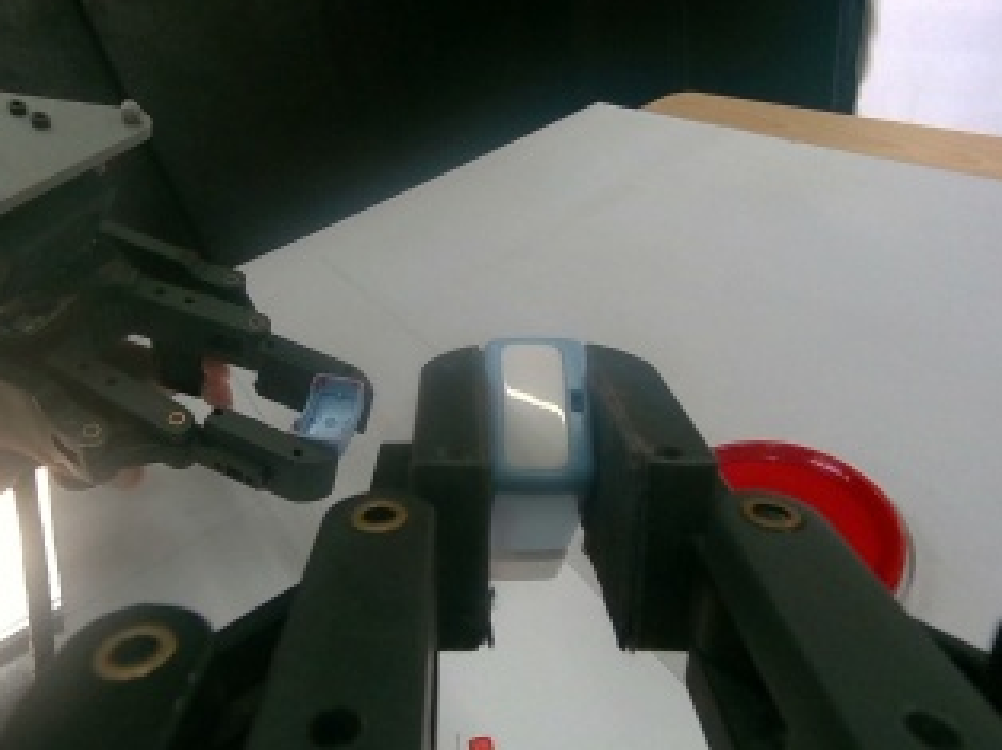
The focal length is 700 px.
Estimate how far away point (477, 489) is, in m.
0.074
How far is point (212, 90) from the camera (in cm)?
110.3
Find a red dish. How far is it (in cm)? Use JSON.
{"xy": [773, 467], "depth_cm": 23.9}
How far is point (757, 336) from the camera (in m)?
0.317
